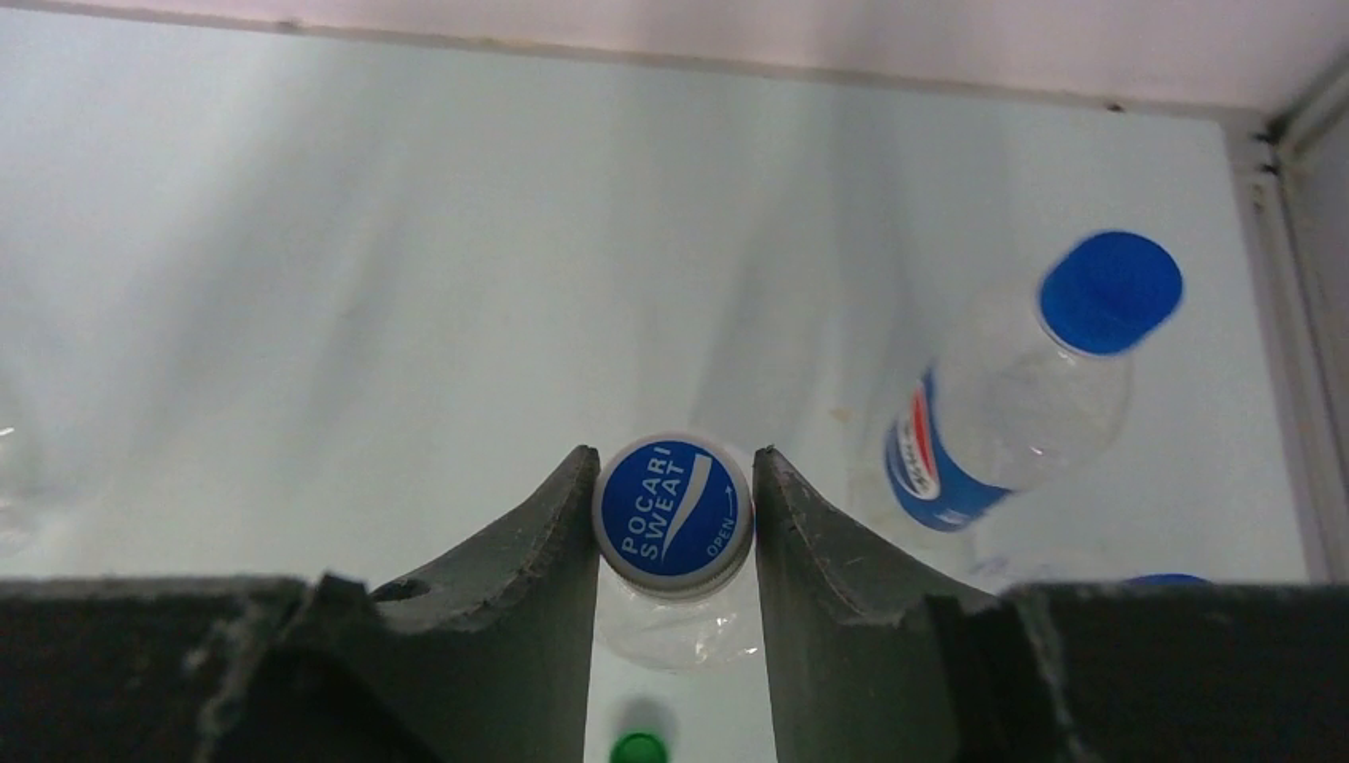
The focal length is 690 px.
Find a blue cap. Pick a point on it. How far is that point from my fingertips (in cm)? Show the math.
Where the fingertips would meet: pixel (676, 465), depth ≈ 14.9 cm
Blue cap: pixel (1112, 290), depth ≈ 17.8 cm
Ahead = object depth − fingertip depth = 17.8 − 14.9 = 2.9 cm
Right of the fingertips ≈ 11.4 cm
Down from the fingertips ≈ -4.2 cm
Straight-line distance = √(ahead² + right² + down²) = √(2.9² + 11.4² + (-4.2)²) = 12.5 cm
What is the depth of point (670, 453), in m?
0.123
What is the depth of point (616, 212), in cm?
48.0
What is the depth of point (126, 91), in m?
0.549
